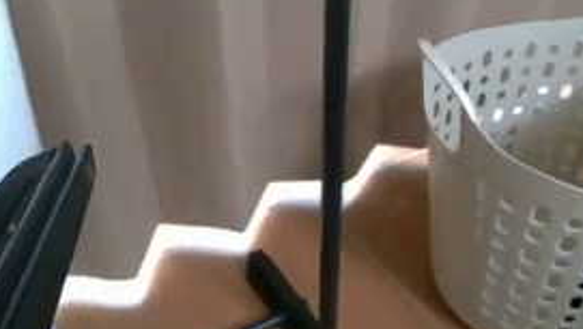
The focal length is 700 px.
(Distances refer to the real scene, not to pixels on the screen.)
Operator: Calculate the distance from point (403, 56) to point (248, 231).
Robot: 36.5 centimetres.
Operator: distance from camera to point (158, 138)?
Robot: 96.3 centimetres.
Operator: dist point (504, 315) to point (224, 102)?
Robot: 44.6 centimetres.
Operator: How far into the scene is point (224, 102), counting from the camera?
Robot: 90.8 centimetres.
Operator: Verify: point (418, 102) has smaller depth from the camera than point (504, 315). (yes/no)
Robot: No.
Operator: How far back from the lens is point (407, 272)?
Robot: 105.4 centimetres.
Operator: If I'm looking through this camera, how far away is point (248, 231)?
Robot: 111.2 centimetres.
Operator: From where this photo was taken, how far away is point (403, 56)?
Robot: 110.0 centimetres.
